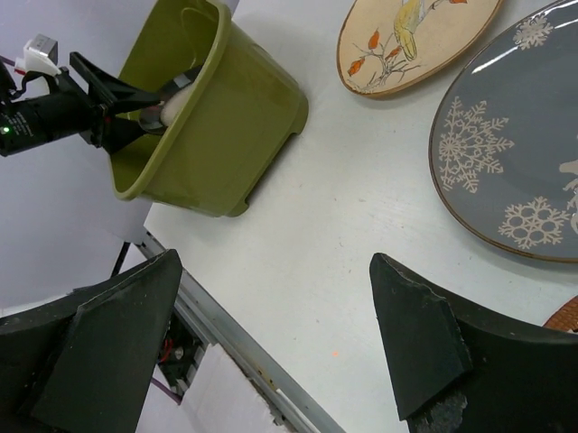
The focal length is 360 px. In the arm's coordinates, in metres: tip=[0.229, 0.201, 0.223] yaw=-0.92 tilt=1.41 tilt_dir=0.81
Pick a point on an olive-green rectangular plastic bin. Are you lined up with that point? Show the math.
Olive-green rectangular plastic bin: at (246, 105)
Spot straight below the gripper: (461, 325)
Error right in the picture ~ -0.148 m
Error up in the picture ~ 0.250 m
Picture right, in the arm's axes = (cos(yaw), sin(yaw)) = (cos(-0.92), sin(-0.92)) = (0.606, -0.796)
Picture up, in the arm's axes = (-sin(yaw), cos(yaw)) = (0.796, 0.606)
Move = error right * picture right + error up * picture up = -0.148 * (0.606, -0.796) + 0.250 * (0.796, 0.606) = (0.109, 0.269) m
Target = tip + move = (0.229, 0.201) + (0.109, 0.269) = (0.338, 0.470) m
Distance to move = sqrt(0.109**2 + 0.269**2) = 0.290 m
Lined up (within 0.02 m)? 0.290 >= 0.02, so no
